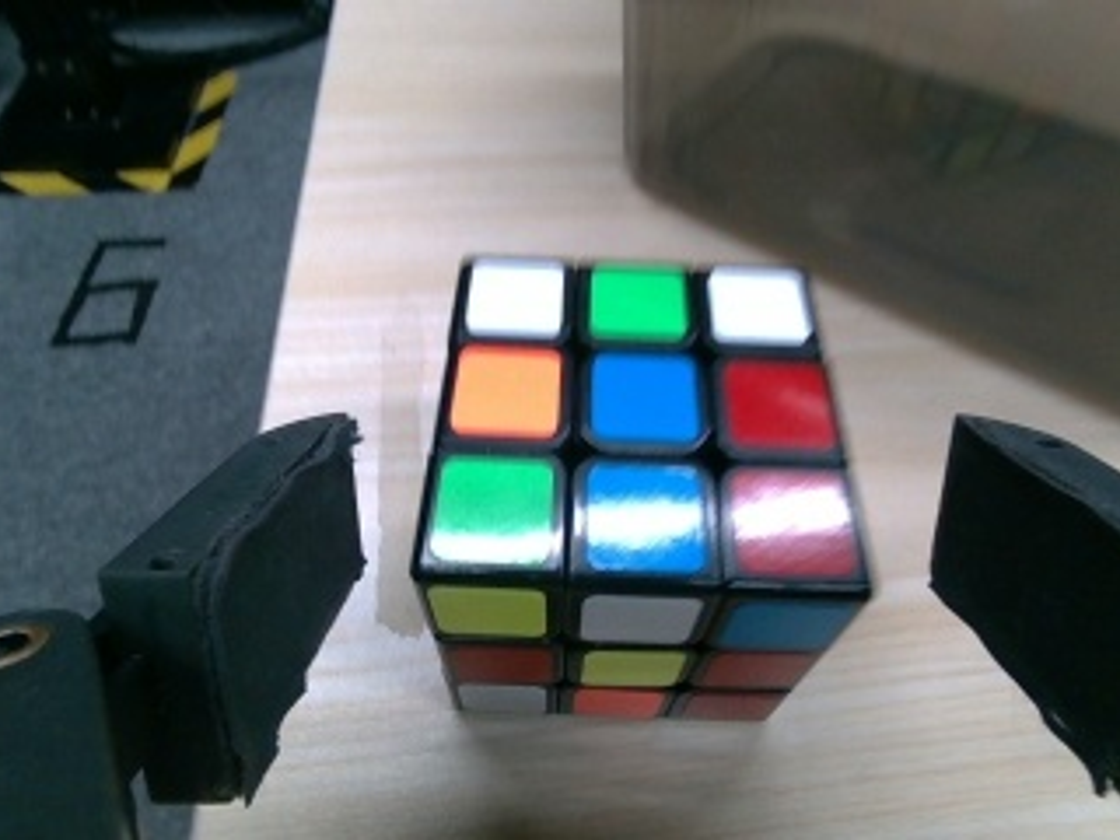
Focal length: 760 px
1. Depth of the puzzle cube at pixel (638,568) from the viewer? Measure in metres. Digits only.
0.091
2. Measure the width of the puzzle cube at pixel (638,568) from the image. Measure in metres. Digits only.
0.055
